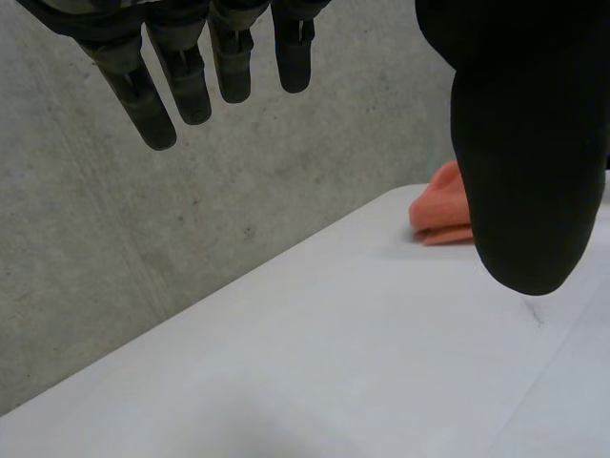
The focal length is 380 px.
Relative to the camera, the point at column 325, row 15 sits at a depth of 82.1 centimetres.
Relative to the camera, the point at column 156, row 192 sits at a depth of 64.1 centimetres.
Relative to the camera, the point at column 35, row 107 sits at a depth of 53.7 centimetres.
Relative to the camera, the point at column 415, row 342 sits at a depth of 37.5 centimetres.
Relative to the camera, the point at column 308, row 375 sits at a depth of 38.1 centimetres.
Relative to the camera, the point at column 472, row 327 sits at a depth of 36.7 centimetres.
